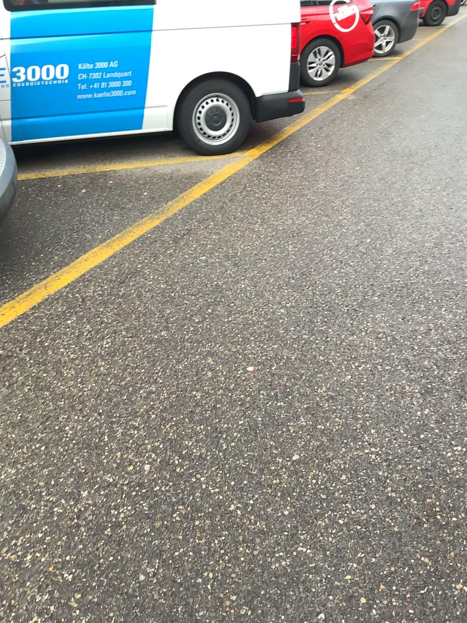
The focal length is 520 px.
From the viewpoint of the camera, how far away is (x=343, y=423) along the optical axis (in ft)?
6.48

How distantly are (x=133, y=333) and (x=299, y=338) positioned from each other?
792 mm

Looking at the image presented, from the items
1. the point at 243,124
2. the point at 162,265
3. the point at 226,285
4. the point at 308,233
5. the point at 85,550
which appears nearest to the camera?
the point at 85,550

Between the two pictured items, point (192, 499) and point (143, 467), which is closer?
point (192, 499)

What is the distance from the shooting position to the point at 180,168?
4516 millimetres

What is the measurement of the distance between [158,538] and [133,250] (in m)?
2.00

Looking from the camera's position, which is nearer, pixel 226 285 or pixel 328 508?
pixel 328 508

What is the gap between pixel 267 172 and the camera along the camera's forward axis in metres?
4.38

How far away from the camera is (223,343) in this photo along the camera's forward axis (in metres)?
2.42

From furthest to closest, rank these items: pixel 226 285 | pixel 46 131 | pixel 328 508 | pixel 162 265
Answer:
pixel 46 131 → pixel 162 265 → pixel 226 285 → pixel 328 508

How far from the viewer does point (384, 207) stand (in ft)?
12.2

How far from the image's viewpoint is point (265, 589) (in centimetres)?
145

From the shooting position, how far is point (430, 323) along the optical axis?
98.7 inches

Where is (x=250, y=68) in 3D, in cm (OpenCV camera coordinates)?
(16, -207, 453)

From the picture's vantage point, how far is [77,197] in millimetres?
3988

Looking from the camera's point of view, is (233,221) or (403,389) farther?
(233,221)

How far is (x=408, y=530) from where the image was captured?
160 cm

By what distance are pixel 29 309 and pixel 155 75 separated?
2525 millimetres

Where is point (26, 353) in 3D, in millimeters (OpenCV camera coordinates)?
(-937, 219, 2354)

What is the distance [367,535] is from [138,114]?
3815 mm

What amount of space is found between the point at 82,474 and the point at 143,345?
0.74 meters

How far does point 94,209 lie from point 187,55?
5.21 feet

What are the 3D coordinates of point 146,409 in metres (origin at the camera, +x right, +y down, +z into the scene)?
(-0.34, 0.41, 2.06)
